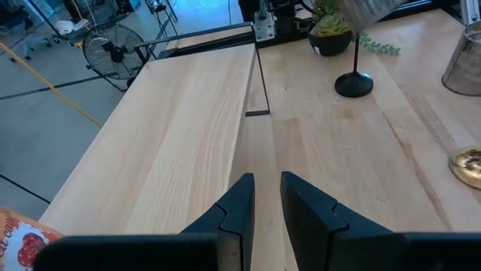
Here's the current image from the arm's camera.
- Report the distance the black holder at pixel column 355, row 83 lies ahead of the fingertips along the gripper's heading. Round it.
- Approx. 37cm
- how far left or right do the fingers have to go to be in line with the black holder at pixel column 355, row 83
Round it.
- 20cm to the right
